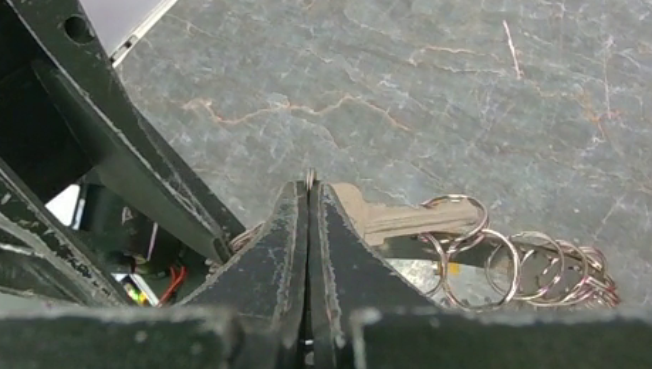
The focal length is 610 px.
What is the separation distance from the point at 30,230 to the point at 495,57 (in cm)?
52.6

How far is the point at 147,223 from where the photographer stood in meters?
0.529

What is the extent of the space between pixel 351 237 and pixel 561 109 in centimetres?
51.3

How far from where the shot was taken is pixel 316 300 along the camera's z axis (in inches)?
3.29

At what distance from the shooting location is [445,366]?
3.3 centimetres

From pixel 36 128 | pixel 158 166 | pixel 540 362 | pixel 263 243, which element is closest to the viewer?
pixel 540 362

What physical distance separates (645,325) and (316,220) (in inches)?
3.35

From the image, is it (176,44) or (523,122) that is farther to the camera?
(176,44)

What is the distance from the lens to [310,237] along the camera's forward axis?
109 mm

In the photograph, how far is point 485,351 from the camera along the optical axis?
3.4 cm

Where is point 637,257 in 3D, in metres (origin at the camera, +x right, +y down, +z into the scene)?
(0.255, 0.059, 0.512)

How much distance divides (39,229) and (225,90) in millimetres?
542

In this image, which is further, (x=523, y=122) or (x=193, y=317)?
(x=523, y=122)

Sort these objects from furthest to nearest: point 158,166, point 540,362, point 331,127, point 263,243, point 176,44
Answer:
1. point 176,44
2. point 331,127
3. point 158,166
4. point 263,243
5. point 540,362

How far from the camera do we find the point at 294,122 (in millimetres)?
647

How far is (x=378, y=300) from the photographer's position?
0.083 m

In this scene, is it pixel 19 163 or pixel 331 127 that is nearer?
pixel 19 163

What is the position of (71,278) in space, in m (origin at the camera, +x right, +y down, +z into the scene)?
(-0.068, 0.025, 0.166)

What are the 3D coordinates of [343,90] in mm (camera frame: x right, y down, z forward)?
(18, -101, 642)

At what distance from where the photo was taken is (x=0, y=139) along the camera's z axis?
0.638 feet

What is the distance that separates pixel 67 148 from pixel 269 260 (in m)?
0.144

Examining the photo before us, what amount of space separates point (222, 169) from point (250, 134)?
0.049 m

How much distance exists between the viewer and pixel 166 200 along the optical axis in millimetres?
180
